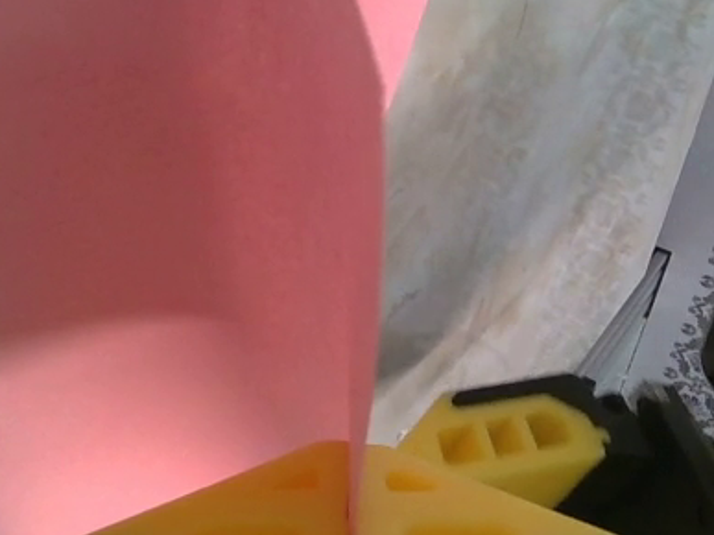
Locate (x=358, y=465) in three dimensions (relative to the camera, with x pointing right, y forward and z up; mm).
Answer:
(0, 79, -21)

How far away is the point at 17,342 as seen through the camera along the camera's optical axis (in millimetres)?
105

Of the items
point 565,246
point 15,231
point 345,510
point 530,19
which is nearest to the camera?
point 345,510

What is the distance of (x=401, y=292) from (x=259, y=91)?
0.359 feet

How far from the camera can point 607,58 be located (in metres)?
0.293

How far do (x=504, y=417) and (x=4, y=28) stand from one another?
0.427ft

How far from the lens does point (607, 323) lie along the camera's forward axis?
57.0 centimetres

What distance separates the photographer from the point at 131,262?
0.116 meters

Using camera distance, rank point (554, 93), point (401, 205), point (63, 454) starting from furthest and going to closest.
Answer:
point (554, 93) → point (401, 205) → point (63, 454)

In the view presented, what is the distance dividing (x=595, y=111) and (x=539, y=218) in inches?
2.09

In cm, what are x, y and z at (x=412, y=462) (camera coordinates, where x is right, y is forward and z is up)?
(0.6, 8.5, -2.2)

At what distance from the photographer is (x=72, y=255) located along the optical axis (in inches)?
4.17

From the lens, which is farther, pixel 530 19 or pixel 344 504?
pixel 530 19

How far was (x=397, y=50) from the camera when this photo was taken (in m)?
0.152

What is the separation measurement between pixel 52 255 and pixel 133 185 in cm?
1.5

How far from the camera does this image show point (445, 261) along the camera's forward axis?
9.28 inches

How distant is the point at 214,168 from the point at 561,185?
22.5 centimetres

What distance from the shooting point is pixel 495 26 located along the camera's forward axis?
196mm

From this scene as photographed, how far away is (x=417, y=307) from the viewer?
0.233m

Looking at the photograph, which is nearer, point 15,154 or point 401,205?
point 15,154

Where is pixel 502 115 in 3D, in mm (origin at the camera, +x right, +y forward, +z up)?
(46, 227, 48)

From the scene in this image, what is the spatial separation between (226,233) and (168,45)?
37 mm

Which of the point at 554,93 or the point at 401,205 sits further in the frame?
the point at 554,93
